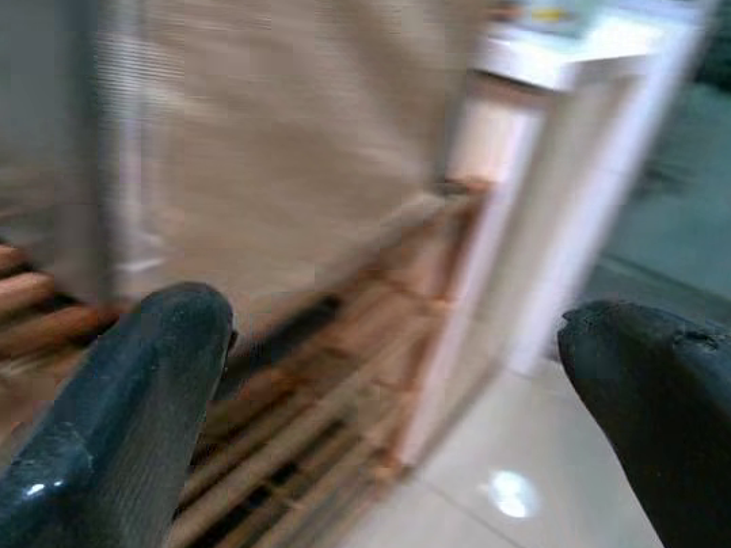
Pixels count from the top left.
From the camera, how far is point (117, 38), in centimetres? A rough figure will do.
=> It's 24 centimetres away.
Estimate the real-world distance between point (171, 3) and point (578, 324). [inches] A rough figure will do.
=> It comes to 9 inches.
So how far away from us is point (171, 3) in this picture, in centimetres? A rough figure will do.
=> 25 centimetres.
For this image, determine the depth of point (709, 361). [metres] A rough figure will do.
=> I'd say 0.07 metres.
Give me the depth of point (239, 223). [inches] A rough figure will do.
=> It's roughly 14 inches from the lens.
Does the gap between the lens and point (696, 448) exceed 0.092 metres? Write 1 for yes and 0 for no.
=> 0
